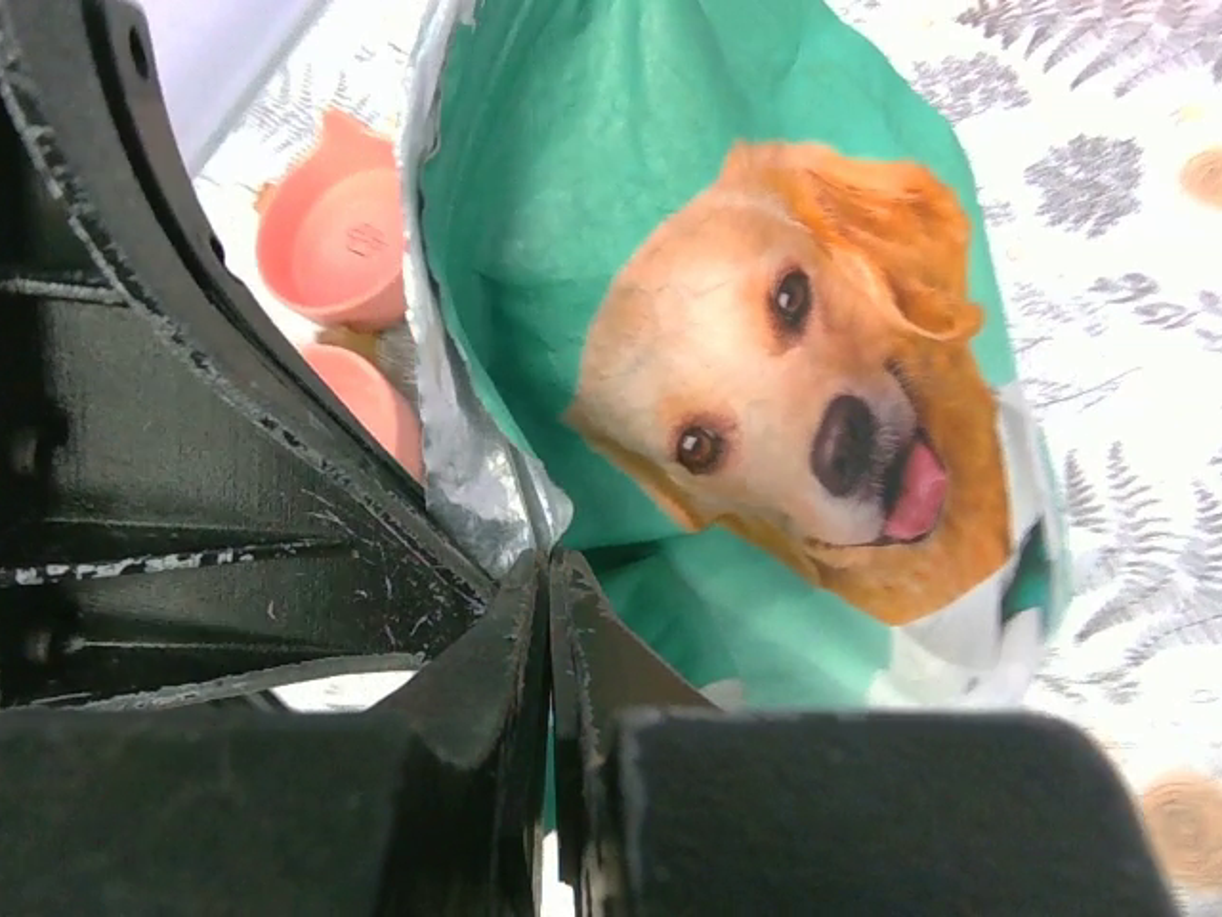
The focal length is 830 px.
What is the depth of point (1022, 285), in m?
0.429
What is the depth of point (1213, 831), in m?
0.342
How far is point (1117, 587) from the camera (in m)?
0.378
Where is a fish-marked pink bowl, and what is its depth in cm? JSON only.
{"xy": [331, 243], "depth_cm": 54.7}
